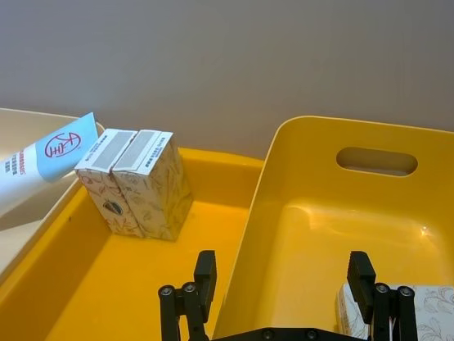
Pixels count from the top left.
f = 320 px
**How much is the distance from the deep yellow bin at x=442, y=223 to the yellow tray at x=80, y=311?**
About 37.5 cm, straight-line.

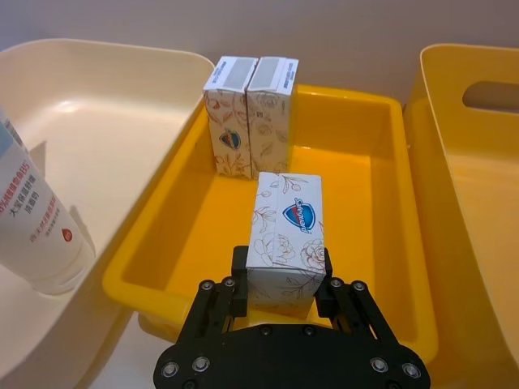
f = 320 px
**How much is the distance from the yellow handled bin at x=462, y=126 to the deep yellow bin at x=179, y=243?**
About 30.4 cm, straight-line.

